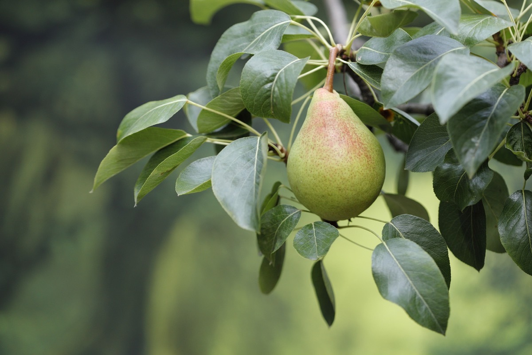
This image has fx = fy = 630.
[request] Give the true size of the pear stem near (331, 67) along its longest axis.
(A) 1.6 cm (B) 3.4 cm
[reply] (B)
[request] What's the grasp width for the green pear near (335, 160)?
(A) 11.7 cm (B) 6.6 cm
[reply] (B)
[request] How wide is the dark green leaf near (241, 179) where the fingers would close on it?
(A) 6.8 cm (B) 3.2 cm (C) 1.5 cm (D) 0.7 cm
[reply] (B)
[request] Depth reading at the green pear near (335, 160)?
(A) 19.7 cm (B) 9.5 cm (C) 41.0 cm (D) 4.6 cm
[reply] (C)
